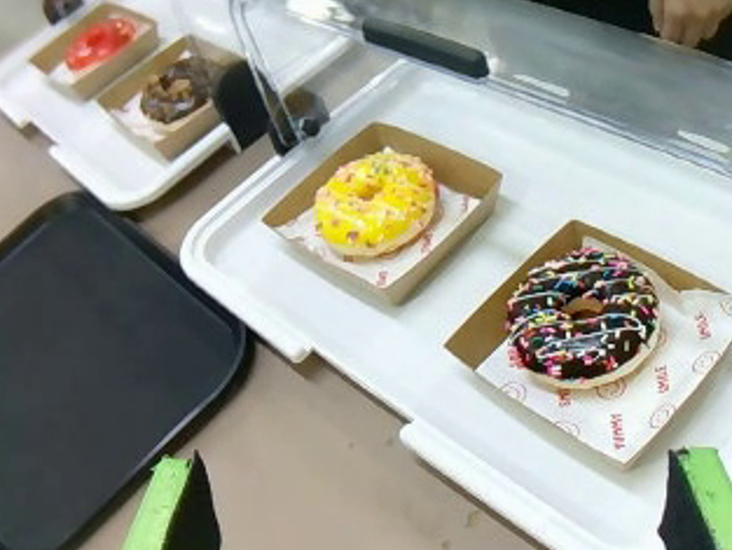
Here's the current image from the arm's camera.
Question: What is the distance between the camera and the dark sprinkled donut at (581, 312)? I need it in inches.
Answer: That's 19 inches.

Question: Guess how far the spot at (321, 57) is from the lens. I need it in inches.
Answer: It's 27 inches away.

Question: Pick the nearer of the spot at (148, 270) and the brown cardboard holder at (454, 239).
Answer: The brown cardboard holder at (454, 239) is the nearer one.

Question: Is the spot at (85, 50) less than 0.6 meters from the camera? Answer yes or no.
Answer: no

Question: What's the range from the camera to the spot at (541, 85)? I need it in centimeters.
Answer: The depth is 42 centimeters.

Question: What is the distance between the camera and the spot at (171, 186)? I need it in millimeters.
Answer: The spot at (171, 186) sits about 744 millimeters away.

